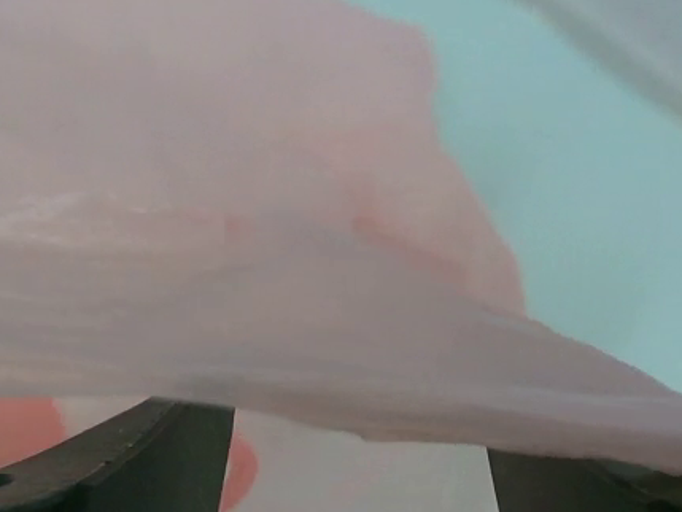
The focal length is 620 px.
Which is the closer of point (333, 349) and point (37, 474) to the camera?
point (37, 474)

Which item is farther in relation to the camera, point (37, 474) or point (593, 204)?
point (593, 204)

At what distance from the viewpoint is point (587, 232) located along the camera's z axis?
342 mm

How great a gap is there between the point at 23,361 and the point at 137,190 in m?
0.10

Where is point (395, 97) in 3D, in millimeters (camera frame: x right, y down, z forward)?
(30, -87, 350)

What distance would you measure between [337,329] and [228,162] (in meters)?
0.10

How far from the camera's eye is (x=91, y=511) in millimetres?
71

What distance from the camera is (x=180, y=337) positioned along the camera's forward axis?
305 millimetres

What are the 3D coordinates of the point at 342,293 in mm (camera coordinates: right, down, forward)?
(1, 19, 309)

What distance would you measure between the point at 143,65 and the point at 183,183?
0.07 m

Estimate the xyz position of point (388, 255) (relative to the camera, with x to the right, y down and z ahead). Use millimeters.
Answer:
(25, 0, 320)

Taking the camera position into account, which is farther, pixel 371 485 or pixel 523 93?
pixel 523 93

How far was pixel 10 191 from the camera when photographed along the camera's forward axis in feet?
1.00

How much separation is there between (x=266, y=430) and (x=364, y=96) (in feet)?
0.61

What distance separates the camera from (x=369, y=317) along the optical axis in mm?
309

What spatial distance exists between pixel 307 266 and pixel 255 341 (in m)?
0.04

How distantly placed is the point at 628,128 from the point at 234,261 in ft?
0.79

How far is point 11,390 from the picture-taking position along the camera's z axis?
282mm

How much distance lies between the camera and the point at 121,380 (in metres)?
0.29

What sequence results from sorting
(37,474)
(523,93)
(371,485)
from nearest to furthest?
(37,474), (371,485), (523,93)

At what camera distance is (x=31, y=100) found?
0.32 m

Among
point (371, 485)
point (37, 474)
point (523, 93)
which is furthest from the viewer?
point (523, 93)

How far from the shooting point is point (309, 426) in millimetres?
294
